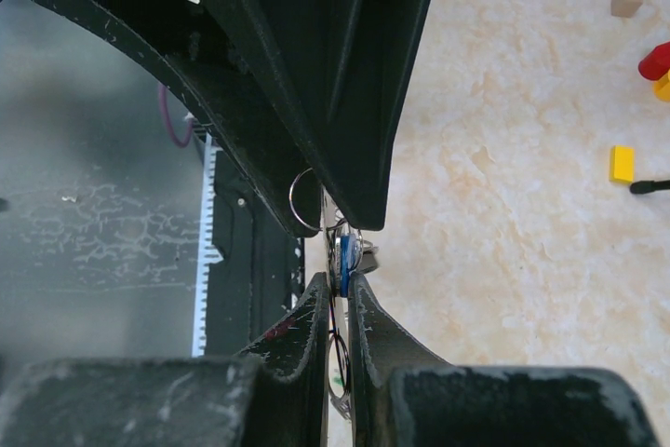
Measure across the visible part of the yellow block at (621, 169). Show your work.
Real span: about 5.0 cm
Edge pixels: (621, 146), (621, 182)
Span in pixels = 182 - 146 = 36 px
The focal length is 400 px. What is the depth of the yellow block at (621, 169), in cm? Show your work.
Depth = focal length * real span / span in pixels = 400 * 5.0 / 36 = 55.6 cm
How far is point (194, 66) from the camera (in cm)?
13.3
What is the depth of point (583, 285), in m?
0.500
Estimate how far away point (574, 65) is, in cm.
59.4
